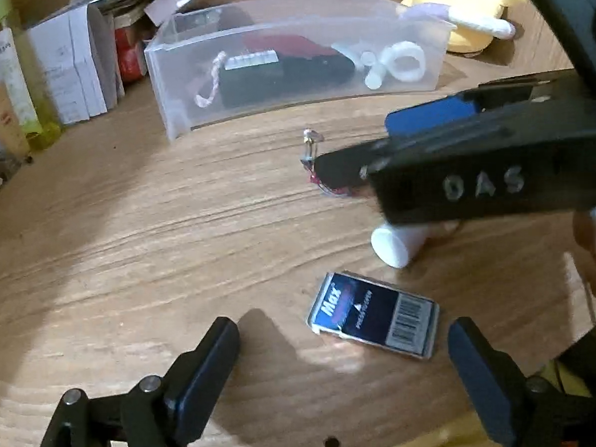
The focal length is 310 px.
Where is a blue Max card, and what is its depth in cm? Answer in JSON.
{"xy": [373, 315], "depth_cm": 12.7}
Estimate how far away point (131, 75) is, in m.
0.269
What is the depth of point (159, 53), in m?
0.152
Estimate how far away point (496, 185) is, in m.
0.064
